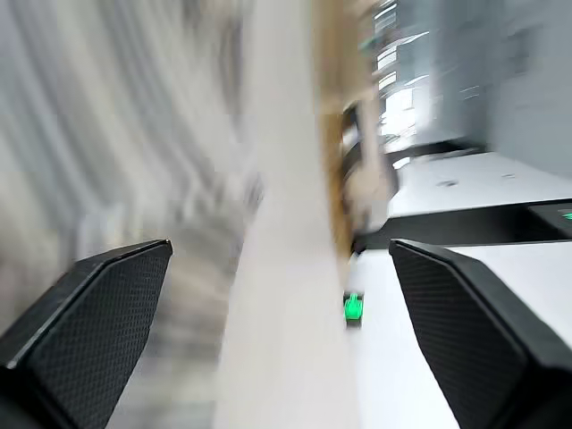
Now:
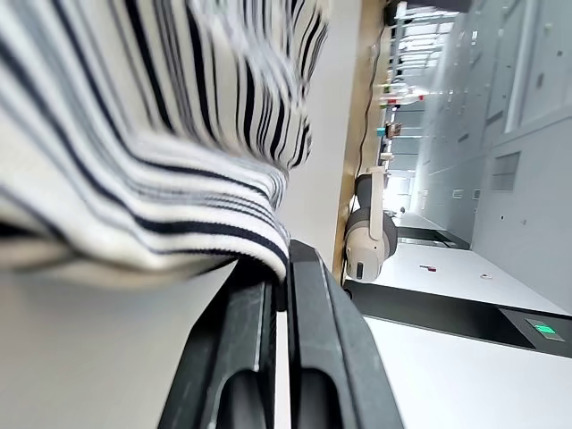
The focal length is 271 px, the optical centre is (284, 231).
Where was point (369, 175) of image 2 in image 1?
[358, 102]
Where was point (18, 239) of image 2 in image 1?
out of view
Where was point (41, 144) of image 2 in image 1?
out of view
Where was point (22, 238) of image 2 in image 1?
out of view
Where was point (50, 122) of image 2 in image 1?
out of view
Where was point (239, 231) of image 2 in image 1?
moved
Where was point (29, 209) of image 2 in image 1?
out of view
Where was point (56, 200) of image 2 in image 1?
out of view
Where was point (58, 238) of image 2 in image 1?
out of view
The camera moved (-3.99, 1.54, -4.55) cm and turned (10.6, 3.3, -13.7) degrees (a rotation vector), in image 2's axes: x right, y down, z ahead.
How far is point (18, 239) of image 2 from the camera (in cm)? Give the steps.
Match in image 1: out of view, so can't triangulate
Depth: about 6.0 cm
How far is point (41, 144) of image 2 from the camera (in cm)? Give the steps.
Match in image 1: out of view, so can't triangulate
Depth: about 6.4 cm
